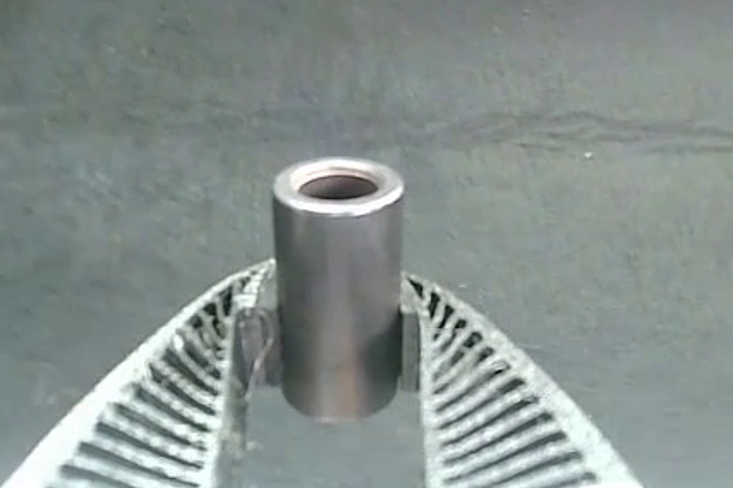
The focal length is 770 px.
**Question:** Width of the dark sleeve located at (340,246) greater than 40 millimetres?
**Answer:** no

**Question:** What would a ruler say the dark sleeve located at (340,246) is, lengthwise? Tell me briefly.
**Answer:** The estimated length of the dark sleeve located at (340,246) is 41 millimetres.

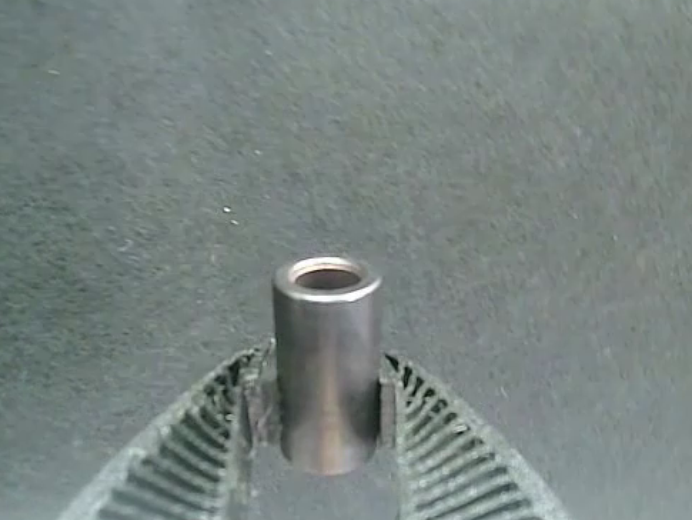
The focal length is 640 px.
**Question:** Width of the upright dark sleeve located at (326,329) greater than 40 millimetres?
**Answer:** no

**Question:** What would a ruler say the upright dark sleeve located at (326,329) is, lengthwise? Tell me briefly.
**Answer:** The estimated length of the upright dark sleeve located at (326,329) is 41 millimetres.

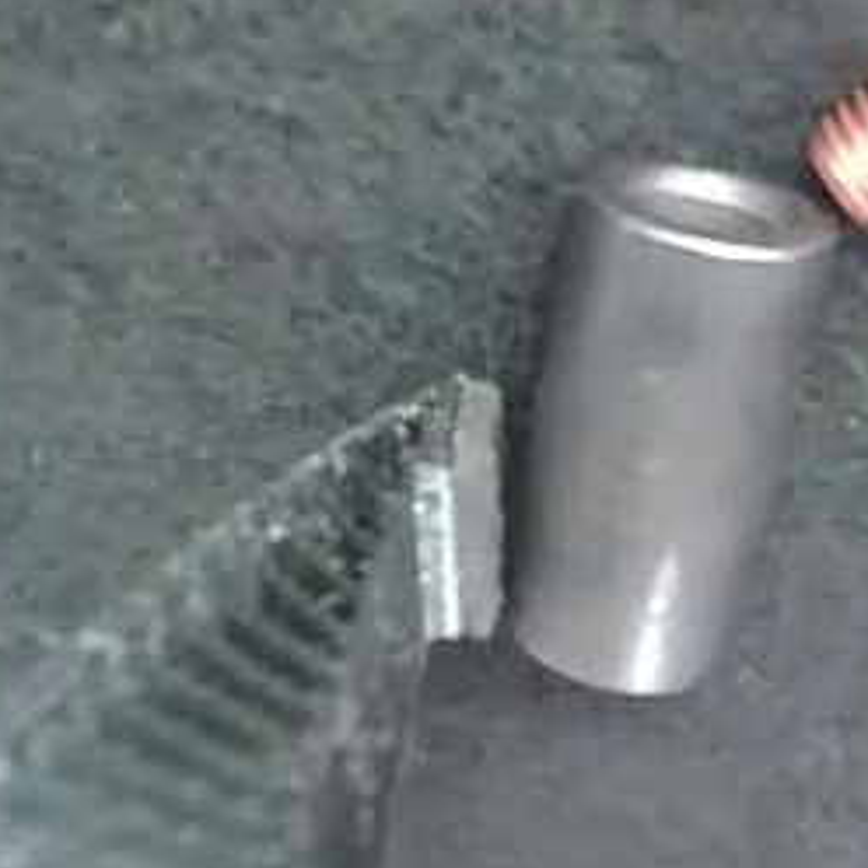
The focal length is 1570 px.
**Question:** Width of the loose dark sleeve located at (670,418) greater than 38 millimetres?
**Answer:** no

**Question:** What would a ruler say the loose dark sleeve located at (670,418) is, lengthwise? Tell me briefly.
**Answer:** The estimated length of the loose dark sleeve located at (670,418) is 39 millimetres.

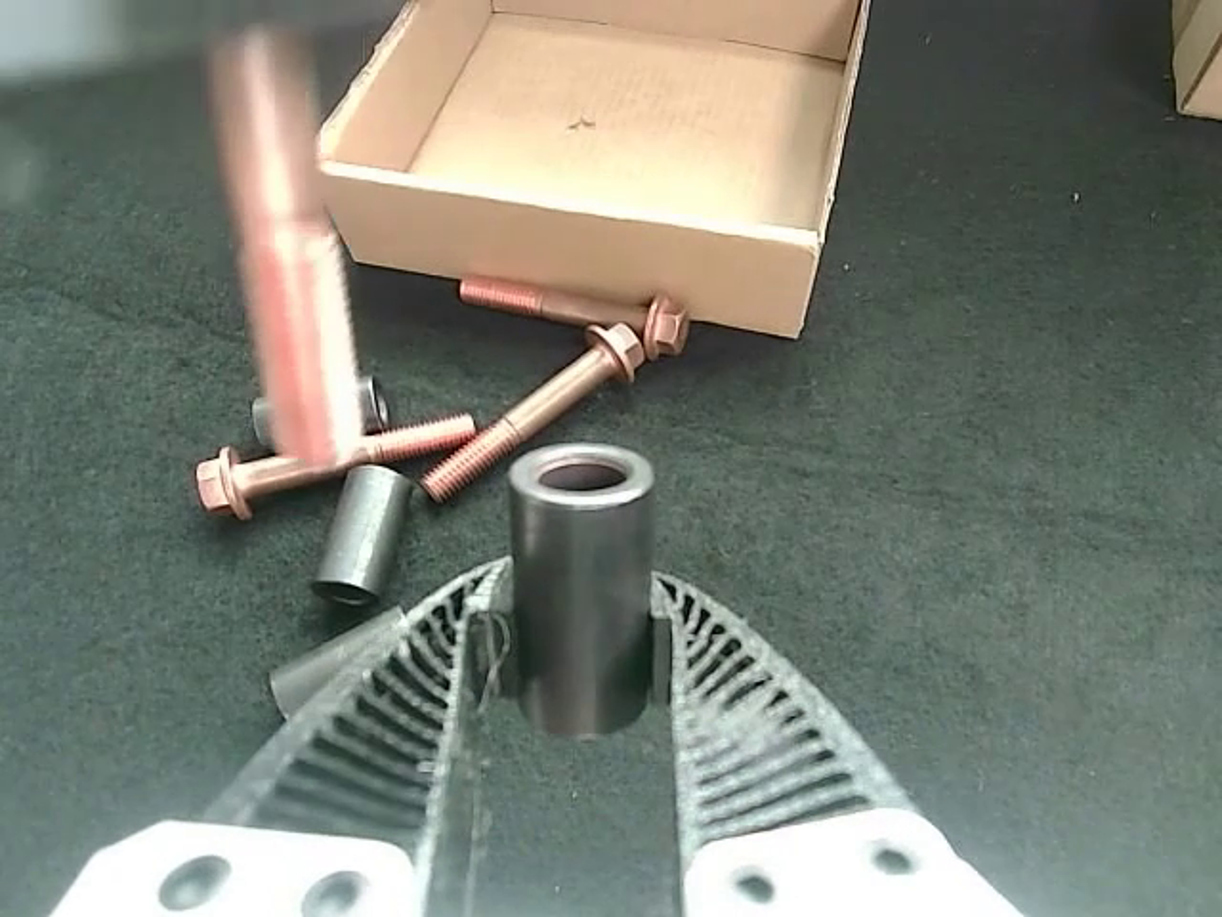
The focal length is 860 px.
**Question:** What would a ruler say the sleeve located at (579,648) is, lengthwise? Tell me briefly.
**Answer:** The estimated length of the sleeve located at (579,648) is 41 millimetres.

